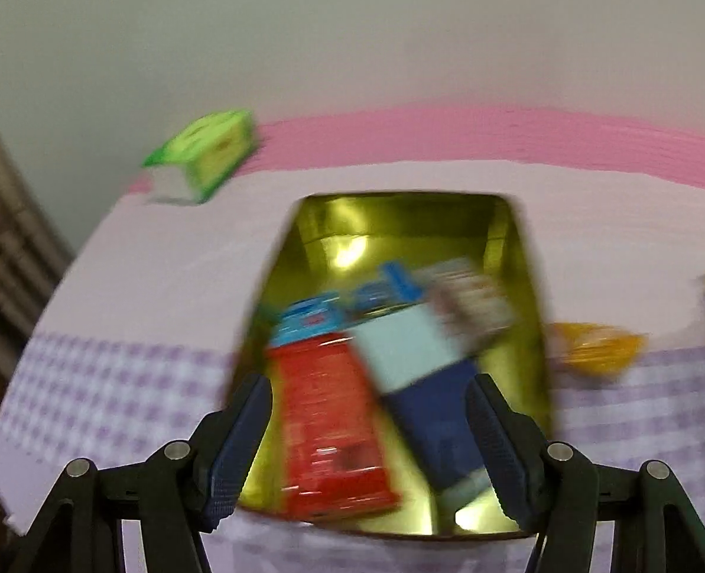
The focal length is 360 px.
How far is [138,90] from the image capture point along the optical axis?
0.481 meters

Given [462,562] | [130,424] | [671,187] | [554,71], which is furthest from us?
[554,71]

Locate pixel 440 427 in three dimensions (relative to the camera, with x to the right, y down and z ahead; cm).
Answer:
(4.2, 6.9, 16.5)

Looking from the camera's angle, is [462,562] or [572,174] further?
[572,174]

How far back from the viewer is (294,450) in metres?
0.175

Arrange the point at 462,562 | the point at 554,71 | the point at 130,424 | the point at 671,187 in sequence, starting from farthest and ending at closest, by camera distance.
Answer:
the point at 554,71
the point at 671,187
the point at 130,424
the point at 462,562

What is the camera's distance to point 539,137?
40.5 centimetres

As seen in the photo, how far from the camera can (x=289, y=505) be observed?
0.159 metres

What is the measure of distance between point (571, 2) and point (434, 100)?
26.2 cm

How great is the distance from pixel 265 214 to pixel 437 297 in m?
0.226

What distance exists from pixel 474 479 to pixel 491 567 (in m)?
0.066

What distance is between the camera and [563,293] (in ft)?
0.825

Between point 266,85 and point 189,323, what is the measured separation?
384 mm

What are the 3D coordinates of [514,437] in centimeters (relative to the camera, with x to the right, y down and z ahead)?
(3.9, 3.7, 7.7)

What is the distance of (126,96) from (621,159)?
781mm

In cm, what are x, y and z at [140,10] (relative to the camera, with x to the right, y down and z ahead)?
(-33.6, -42.5, 37.2)

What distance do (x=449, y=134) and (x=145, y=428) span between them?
0.457m

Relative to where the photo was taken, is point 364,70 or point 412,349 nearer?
point 412,349

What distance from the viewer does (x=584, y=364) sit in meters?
0.185

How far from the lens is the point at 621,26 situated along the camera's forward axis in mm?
307

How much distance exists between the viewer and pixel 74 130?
53.7 cm

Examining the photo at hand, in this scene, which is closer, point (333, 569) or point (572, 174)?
point (333, 569)

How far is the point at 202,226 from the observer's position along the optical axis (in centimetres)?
37.4
